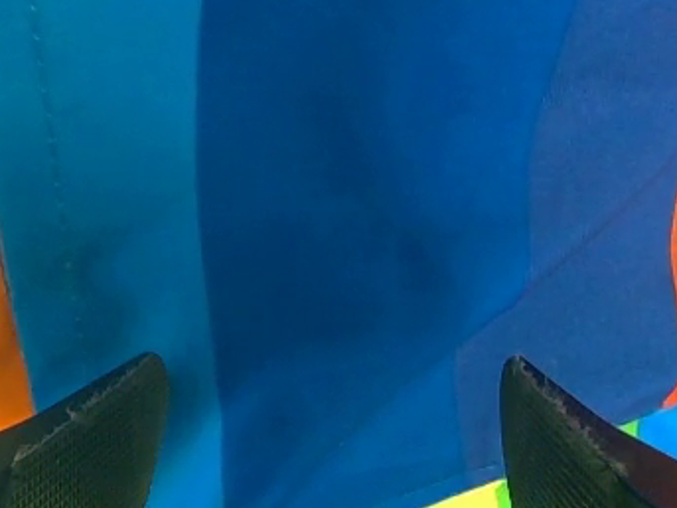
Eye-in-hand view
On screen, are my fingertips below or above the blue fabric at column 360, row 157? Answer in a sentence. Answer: The fingertips appear below the blue fabric at column 360, row 157 in the picture.
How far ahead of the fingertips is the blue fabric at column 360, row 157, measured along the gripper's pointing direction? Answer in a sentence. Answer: The blue fabric at column 360, row 157 lies ahead of the gripper tips, along the gripper axis, by 27 millimetres.
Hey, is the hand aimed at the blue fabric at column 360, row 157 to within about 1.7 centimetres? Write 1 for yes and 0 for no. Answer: 0
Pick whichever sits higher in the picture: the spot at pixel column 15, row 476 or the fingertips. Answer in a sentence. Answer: In the picture, the fingertips appear higher than the spot at pixel column 15, row 476.
